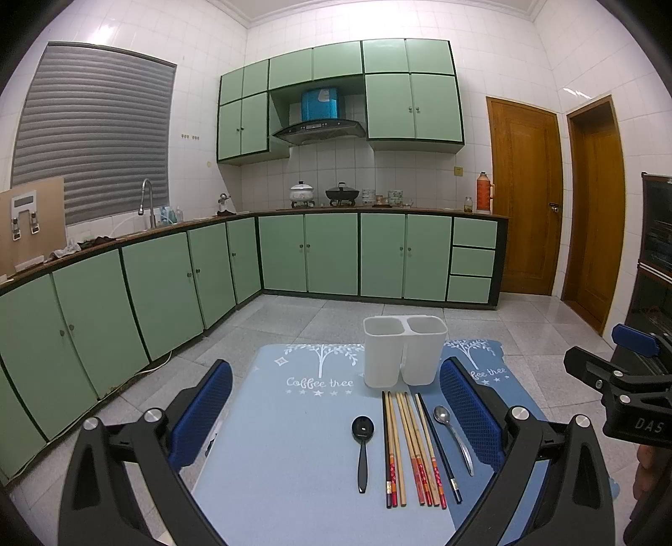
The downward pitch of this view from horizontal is 17°.
